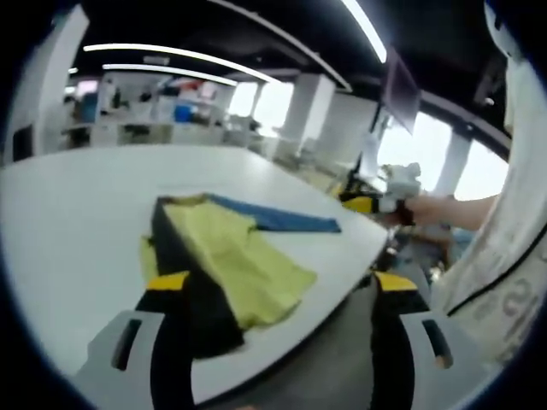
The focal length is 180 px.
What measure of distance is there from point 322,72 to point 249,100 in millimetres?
3692

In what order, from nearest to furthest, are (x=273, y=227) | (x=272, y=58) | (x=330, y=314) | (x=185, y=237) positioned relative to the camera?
1. (x=330, y=314)
2. (x=185, y=237)
3. (x=273, y=227)
4. (x=272, y=58)

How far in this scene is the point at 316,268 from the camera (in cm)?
39.5

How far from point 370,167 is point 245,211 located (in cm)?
81.6

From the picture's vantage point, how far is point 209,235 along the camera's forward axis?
1.256 ft

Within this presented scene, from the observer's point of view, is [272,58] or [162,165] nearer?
[162,165]

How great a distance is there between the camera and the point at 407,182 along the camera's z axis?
0.296 m

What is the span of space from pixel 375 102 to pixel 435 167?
7.752 ft

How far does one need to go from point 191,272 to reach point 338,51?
405.0cm

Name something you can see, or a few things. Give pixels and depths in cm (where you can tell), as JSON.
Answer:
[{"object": "white table", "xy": [77, 223]}, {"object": "white shirt", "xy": [504, 247]}, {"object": "blue sleeve", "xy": [278, 223], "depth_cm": 52.8}, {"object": "yellow garment", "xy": [244, 265], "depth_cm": 32.5}]

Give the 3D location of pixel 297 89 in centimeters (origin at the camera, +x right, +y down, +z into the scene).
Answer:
(43.6, -296.5, 424.7)

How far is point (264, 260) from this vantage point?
14.69 inches

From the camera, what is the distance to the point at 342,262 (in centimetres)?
44.0

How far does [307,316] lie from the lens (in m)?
0.270

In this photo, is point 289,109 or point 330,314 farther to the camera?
point 289,109

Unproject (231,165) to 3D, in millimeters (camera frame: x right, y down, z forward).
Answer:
(-254, -175, 899)

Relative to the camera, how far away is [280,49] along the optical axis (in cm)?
295.2

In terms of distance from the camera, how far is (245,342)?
0.199 meters
